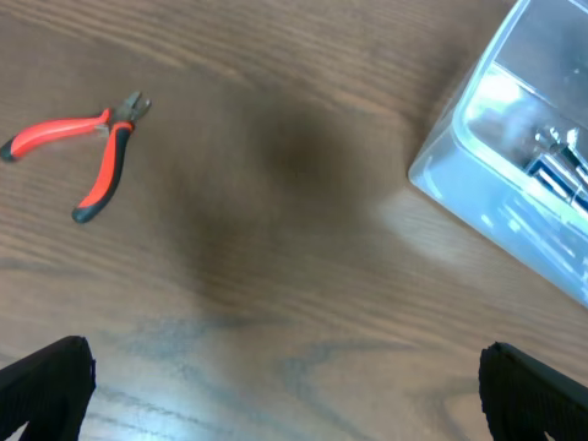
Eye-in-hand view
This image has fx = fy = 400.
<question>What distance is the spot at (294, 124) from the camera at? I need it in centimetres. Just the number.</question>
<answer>33.4</answer>
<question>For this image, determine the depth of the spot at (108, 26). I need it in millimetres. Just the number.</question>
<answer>328</answer>
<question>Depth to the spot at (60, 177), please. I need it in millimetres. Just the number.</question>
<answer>289</answer>
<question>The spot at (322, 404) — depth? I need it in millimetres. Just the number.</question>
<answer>280</answer>
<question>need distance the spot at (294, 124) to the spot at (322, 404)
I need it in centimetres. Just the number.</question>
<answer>21.8</answer>
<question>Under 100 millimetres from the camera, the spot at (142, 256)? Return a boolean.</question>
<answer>false</answer>
